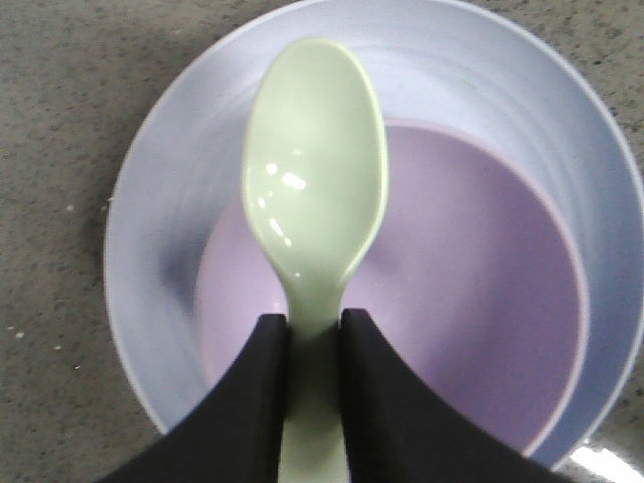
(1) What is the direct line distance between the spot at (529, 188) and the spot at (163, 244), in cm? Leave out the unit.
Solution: 15.3
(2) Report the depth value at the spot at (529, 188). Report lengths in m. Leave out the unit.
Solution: 0.171
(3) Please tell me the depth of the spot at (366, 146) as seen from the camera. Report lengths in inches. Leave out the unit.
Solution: 4.5
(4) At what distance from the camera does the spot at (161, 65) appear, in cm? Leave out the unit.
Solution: 25.0
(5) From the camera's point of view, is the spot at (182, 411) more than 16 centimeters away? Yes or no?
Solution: yes
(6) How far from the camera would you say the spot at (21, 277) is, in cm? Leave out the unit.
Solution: 24.9
